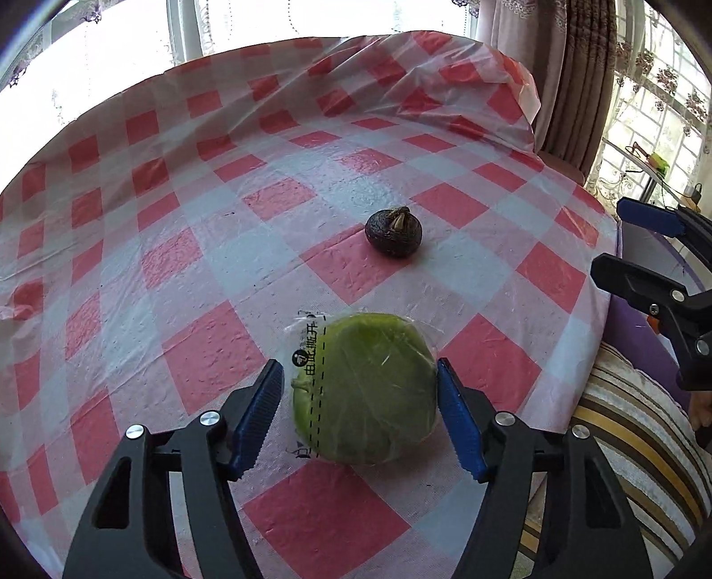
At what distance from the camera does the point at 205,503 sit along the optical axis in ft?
0.13

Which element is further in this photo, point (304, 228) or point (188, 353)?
point (304, 228)

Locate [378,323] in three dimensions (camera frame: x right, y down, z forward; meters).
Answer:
(0.008, 0.012, 0.100)

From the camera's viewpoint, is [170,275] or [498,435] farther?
[170,275]

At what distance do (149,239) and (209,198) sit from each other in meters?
0.08

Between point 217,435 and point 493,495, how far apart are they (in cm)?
7.5

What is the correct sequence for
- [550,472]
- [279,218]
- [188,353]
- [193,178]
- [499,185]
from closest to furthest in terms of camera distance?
[550,472] → [188,353] → [279,218] → [499,185] → [193,178]

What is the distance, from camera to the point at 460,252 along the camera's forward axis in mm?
192

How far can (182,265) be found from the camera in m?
0.19

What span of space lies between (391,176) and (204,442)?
10.58 inches

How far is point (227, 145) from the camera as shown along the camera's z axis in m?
0.36

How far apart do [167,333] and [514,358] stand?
0.22m

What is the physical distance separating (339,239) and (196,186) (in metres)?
0.21

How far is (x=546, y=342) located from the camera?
143mm

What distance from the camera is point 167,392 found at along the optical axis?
12.5cm

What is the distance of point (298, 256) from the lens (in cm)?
19.0

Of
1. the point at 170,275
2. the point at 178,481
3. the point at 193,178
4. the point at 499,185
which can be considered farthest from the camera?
the point at 193,178

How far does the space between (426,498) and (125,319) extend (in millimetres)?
230

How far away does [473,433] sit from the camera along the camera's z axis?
6.8 centimetres

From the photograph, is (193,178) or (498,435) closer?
(498,435)

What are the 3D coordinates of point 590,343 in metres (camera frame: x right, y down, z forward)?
(0.162, 0.036, 0.137)

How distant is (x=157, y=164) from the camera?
0.977 feet

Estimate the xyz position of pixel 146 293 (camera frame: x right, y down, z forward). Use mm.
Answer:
(-166, 2, 172)
